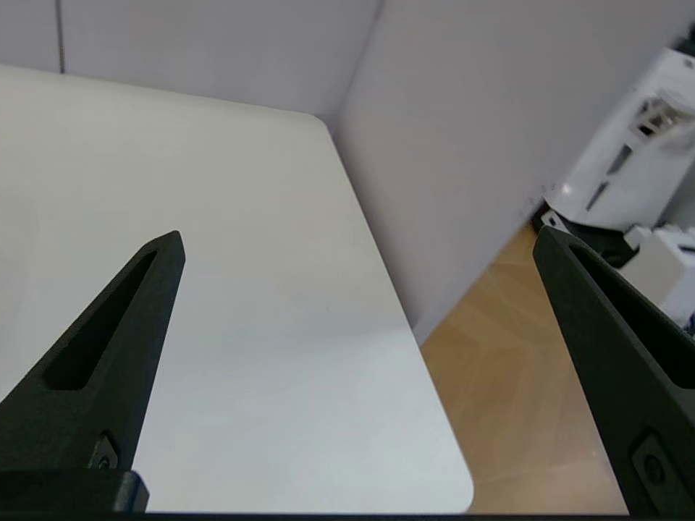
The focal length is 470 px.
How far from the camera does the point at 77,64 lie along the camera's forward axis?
56.3 cm

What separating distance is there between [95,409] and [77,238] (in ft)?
1.259

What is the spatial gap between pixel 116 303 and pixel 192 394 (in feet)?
0.879

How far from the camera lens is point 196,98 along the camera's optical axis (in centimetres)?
63.6

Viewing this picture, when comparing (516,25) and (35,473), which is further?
(516,25)

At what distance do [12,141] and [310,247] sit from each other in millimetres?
324

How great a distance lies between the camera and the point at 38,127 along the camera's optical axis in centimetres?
48.3

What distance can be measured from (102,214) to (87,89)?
9.36 inches

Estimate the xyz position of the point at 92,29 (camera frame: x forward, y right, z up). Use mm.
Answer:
(539, -306, 278)

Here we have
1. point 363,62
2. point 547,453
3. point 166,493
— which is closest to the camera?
point 166,493

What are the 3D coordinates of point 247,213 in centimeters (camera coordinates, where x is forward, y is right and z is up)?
(50.6, -10.9, 5.2)

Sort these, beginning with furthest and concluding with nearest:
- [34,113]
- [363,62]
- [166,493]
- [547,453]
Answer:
[547,453]
[363,62]
[34,113]
[166,493]

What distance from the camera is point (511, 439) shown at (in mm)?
1187

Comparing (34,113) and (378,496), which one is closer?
(378,496)

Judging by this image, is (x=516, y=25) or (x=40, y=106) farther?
(x=40, y=106)

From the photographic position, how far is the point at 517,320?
151.6cm

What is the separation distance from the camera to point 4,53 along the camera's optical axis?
0.531 meters

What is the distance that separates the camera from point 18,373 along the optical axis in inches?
11.84

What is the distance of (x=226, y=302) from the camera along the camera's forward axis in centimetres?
40.8

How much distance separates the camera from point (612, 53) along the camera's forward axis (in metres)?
0.342

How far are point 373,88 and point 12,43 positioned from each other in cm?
44.5

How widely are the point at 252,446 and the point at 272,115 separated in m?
0.490

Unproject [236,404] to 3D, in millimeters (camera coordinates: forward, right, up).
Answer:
(343, -83, -108)
